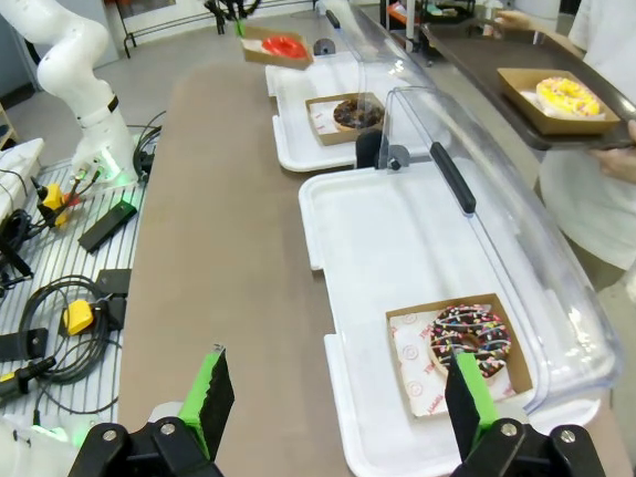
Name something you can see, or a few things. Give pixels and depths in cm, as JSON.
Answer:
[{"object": "sprinkled dark donut", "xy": [471, 340], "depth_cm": 41.5}]

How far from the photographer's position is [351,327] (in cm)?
47.7

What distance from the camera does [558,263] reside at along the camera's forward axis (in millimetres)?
307

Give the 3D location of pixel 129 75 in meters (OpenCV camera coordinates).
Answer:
(-1.689, -1.484, 3.189)

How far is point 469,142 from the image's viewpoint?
416 mm

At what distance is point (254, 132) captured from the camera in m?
0.778

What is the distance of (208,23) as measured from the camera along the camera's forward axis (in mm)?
3810

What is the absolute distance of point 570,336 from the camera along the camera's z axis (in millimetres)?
262

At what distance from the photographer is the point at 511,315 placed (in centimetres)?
45.6

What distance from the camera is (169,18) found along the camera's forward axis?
3642 mm

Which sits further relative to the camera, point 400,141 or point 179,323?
point 400,141

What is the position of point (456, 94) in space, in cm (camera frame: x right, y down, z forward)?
(92.6, -97.4, 250.6)

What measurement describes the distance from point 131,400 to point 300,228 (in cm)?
33.6

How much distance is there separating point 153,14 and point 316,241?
4181 mm

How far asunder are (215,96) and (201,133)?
0.520 ft

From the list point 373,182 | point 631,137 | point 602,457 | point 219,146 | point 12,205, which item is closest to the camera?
point 602,457

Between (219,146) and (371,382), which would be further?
(219,146)

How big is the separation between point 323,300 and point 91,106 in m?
0.718
